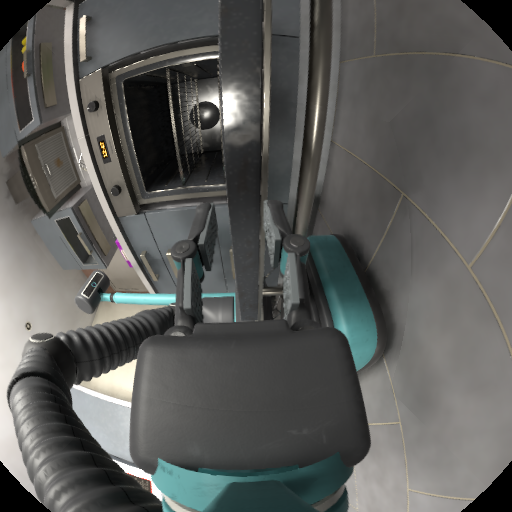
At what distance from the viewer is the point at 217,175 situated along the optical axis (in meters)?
0.752

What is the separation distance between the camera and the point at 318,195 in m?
0.765

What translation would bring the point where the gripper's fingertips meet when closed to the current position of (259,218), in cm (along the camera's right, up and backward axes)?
(1.5, 2.0, -7.5)

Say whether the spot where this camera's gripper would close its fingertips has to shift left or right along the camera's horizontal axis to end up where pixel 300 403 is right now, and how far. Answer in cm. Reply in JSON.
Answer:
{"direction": "right", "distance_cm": 2.2}

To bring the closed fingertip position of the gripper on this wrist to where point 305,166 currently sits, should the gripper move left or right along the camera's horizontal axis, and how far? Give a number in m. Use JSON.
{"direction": "right", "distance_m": 0.064}

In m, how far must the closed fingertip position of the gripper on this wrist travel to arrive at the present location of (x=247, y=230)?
0.086

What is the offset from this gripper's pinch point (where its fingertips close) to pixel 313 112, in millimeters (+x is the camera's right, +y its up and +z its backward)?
(66, 117, -14)

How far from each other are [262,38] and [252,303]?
351 mm

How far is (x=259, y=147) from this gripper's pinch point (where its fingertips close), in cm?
7.8

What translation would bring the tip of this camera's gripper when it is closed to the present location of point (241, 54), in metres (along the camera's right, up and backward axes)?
(0.000, 0.133, 0.041)

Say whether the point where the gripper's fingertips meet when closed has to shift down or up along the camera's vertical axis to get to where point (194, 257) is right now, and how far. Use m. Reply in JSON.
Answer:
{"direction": "down", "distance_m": 0.021}

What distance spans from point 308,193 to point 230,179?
9.2cm

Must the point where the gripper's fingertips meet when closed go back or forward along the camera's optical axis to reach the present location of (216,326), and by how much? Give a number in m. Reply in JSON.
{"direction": "back", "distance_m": 0.072}

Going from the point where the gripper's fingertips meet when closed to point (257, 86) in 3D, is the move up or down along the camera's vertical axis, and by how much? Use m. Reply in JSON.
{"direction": "up", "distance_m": 0.113}

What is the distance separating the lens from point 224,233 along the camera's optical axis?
2.657ft

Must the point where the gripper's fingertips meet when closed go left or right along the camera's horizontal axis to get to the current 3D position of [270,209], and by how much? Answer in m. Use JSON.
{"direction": "right", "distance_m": 0.020}

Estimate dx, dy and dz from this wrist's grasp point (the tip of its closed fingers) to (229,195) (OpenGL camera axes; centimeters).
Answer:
(-1.5, 4.0, -5.4)

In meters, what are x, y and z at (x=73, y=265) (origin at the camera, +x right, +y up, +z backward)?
(-1.624, -0.085, -1.225)

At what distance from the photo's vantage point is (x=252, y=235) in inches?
8.90

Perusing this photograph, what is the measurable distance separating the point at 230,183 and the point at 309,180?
0.287 feet
